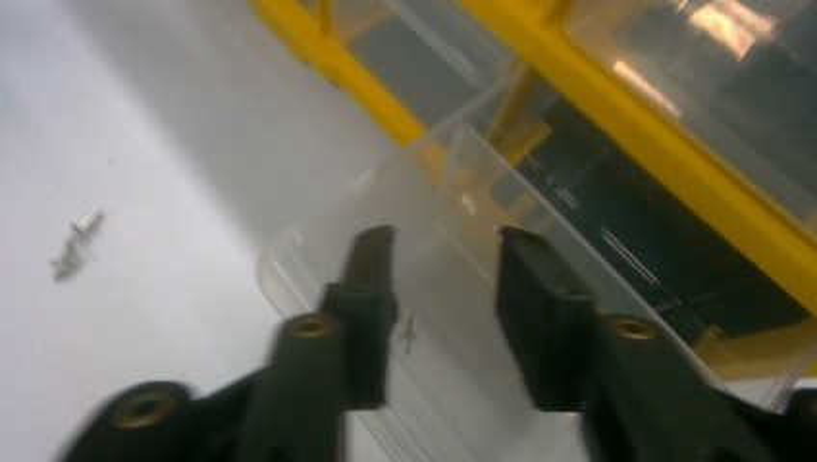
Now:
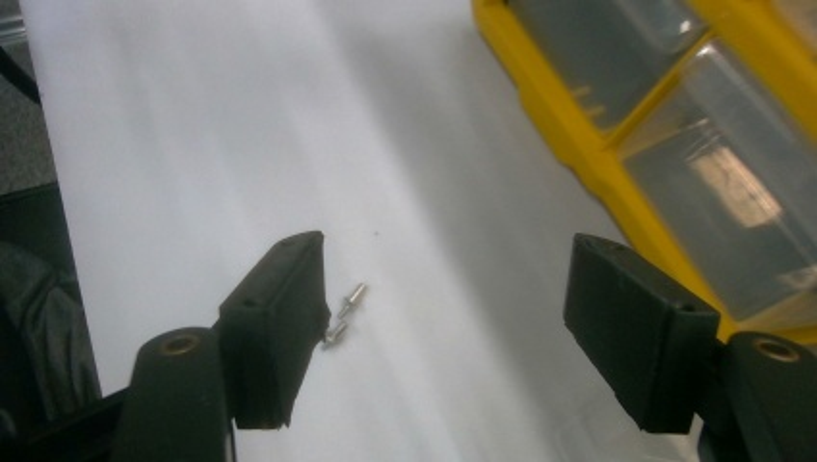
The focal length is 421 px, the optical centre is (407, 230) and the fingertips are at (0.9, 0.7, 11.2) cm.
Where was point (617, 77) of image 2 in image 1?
out of view
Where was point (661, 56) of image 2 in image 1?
out of view
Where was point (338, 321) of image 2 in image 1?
[65, 247]
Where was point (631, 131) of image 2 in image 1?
[328, 2]
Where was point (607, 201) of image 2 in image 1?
[340, 83]
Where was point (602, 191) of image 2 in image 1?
[332, 75]
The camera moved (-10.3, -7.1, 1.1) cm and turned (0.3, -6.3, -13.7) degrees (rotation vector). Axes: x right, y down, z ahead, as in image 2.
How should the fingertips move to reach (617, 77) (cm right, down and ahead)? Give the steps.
In image 1: out of view, so can't triangulate
Estimated depth ≈ 21.5 cm
Right of the camera = (x - centre x) × depth / focal length = (617 - 407) × 21.5 / 421 = 10.7 cm
Down from the camera = (y - centre y) × depth / focal length = (77 - 230) × 21.5 / 421 = -7.8 cm
From the fingertips = (right, down, depth) - fingertips = (10.7, -7.8, 21.5) - (0.9, 0.7, 11.2) = (9.8, -8.5, 10.3) cm
Would the fingertips close on that exact spot? no
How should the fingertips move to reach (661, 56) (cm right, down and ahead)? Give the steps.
In image 1: out of view, so can't triangulate
Estimated depth ≈ 18.5 cm
Right of the camera ≈ 11.3 cm
Down from the camera ≈ -7.8 cm
From the fingertips = (right, down, depth) - fingertips = (11.3, -7.8, 18.5) - (0.9, 0.7, 11.2) = (10.4, -8.5, 7.3) cm
Would the fingertips close on that exact spot? no
